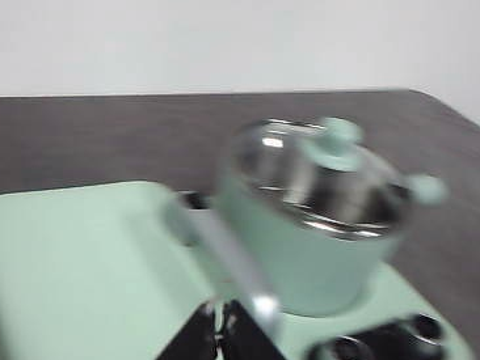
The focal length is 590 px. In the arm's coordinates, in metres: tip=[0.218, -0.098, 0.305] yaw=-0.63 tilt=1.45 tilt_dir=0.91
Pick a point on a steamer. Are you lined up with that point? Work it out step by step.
Steamer: pixel (315, 224)
Going straight down, the gripper lands: below the picture
Gap right in the picture ~ 0.094 m
Gap up in the picture ~ 0.263 m
Picture right, in the arm's axes = (cos(yaw), sin(yaw)) = (cos(-0.63), sin(-0.63)) = (0.808, -0.589)
Picture up, in the arm's axes = (-sin(yaw), cos(yaw)) = (0.589, 0.808)
Move = gap right * picture right + gap up * picture up = 0.094 * (0.808, -0.589) + 0.263 * (0.589, 0.808) = (0.231, 0.157) m
New position = tip + move = (0.218, -0.098) + (0.231, 0.157) = (0.449, 0.059) m
Distance to move = sqrt(0.231**2 + 0.157**2) = 0.279 m
Lined up (within 0.02 m)? 0.279 >= 0.02, so no
